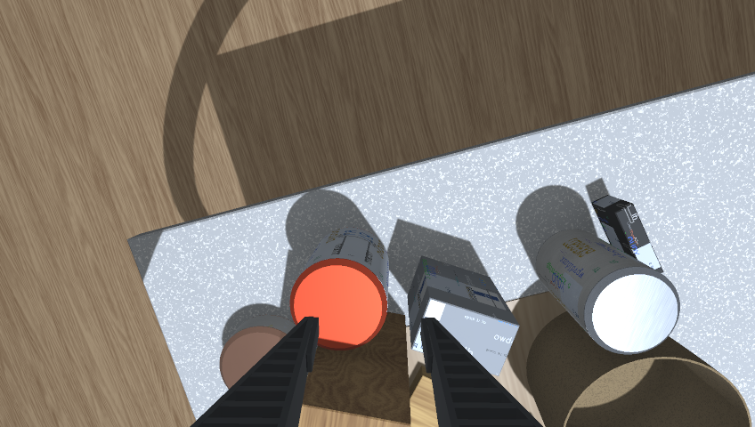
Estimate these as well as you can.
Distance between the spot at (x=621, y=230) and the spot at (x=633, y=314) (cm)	9.3
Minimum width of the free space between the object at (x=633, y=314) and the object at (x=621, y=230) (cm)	0.8
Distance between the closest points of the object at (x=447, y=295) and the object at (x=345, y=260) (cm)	2.5
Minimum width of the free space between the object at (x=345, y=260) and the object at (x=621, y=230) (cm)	19.7
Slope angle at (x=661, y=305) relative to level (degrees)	0
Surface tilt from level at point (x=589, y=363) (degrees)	88
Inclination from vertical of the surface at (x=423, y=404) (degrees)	90
